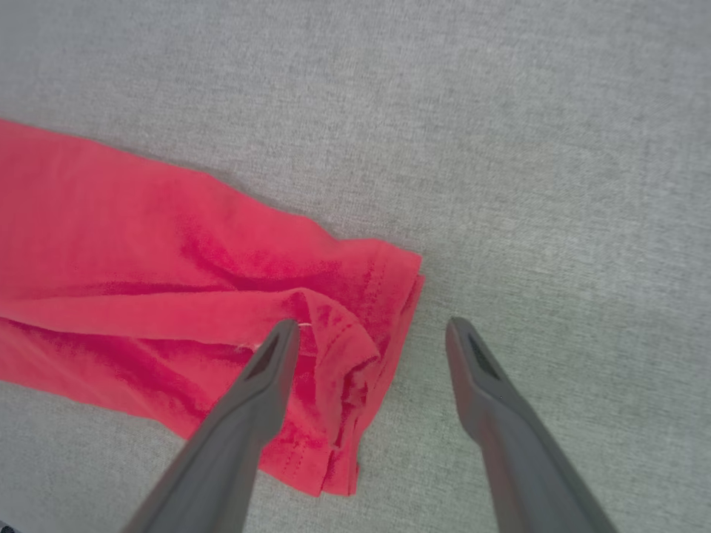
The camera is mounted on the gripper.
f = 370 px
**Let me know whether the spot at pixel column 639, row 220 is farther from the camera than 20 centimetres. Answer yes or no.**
No.

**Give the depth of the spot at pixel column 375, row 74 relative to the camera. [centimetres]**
The distance between the lens and the spot at pixel column 375, row 74 is 16.4 centimetres.

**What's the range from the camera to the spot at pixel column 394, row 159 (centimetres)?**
The z-distance from the camera to the spot at pixel column 394, row 159 is 15.8 centimetres.

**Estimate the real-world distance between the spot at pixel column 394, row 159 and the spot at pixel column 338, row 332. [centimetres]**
In the real scene, the spot at pixel column 394, row 159 and the spot at pixel column 338, row 332 are separated by 7.8 centimetres, point to point.

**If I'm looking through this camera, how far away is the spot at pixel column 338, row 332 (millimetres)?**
The camera is separated from the spot at pixel column 338, row 332 by 136 millimetres.

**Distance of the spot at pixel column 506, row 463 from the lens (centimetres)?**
The camera sees the spot at pixel column 506, row 463 at a depth of 6.7 centimetres.

